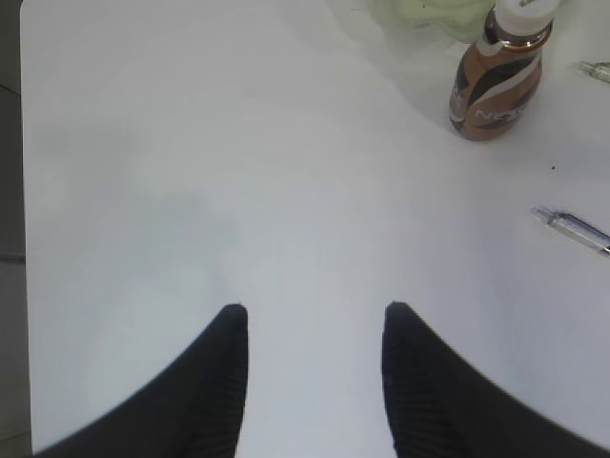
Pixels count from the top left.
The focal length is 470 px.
(1) Less than 20 centimetres from the camera: is that where the coffee bottle at pixel <500, 80> is? True or false?
Solution: false
(2) how far away is the spot at <124, 245> from the camera in this shot
Give it in cm.
Solution: 45.6 centimetres
(3) What's the camera's distance to the spot at <570, 118> (cm)?
Solution: 39.6 centimetres
(4) Depth-wise, which is further back, the spot at <376, 273> or the spot at <89, 72>?
Solution: the spot at <89, 72>
(5) How far away from the viewer does the spot at <231, 94> sit (cm)?
Solution: 46.4 centimetres
(6) Could you check which is nearer to the camera, the spot at <477, 390> or the spot at <62, 102>?
Solution: the spot at <477, 390>
(7) How far is the spot at <89, 72> located from the coffee bottle at pixel <500, 80> (cm)?
Solution: 41.2 centimetres
